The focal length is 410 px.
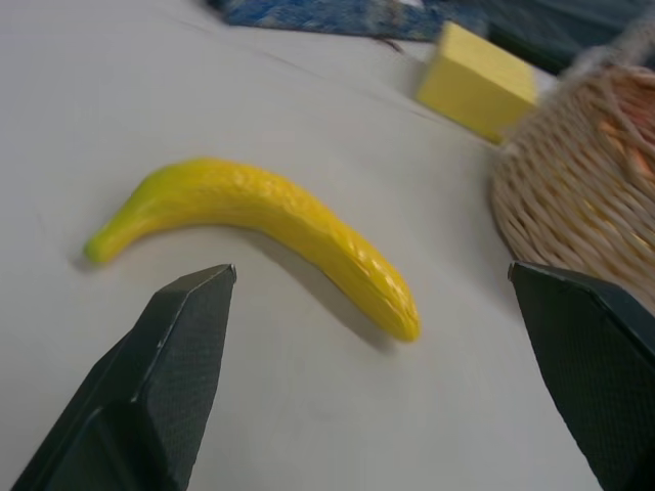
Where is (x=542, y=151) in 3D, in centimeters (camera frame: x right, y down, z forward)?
(14.0, -6.2, 25.9)

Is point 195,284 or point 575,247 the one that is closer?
point 195,284

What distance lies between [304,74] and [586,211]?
0.24 meters

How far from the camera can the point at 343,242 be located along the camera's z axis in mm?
190

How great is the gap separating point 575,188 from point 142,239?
232 millimetres

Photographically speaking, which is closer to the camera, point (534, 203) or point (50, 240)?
point (50, 240)

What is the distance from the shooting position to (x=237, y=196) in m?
0.18

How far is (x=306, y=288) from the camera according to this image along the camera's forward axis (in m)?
0.19

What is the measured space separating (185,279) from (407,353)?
13.3 cm

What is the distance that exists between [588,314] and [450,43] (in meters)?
0.38

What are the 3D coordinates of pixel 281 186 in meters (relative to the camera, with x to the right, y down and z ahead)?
(-0.021, -0.029, 0.191)

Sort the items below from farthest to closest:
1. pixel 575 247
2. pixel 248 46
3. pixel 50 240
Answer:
pixel 248 46, pixel 575 247, pixel 50 240

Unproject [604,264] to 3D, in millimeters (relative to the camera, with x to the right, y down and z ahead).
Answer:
(156, 10, 224)

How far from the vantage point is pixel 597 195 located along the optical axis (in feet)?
0.72

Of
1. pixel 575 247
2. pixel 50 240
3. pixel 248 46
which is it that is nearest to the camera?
pixel 50 240

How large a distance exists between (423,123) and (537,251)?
168 millimetres

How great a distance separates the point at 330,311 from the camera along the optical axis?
0.19 metres

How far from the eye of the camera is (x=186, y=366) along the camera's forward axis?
71mm

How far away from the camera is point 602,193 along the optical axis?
0.713 ft

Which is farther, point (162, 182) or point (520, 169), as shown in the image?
point (520, 169)

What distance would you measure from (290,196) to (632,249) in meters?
0.18

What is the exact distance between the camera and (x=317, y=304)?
0.621 ft

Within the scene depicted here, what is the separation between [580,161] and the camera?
0.748 feet
